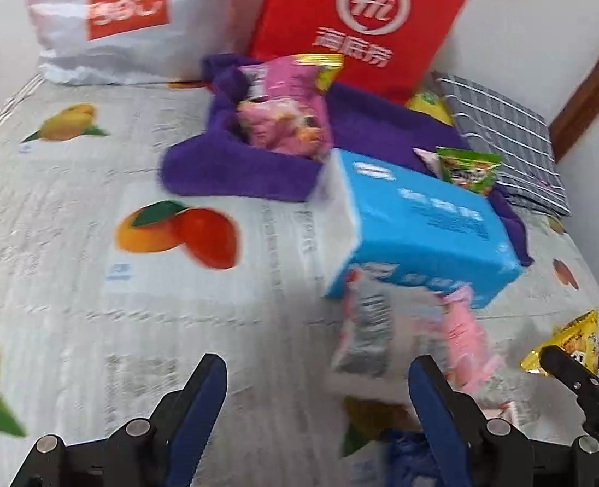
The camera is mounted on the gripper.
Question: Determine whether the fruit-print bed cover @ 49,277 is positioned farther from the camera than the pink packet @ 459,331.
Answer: No.

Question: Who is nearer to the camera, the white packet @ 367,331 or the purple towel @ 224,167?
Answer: The white packet.

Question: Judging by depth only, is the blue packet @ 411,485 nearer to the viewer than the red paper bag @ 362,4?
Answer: Yes.

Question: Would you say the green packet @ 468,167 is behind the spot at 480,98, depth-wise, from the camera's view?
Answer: No.

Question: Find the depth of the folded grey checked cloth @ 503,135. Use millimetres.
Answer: 501 millimetres.

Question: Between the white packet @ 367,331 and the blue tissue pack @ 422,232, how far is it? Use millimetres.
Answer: 77 millimetres.

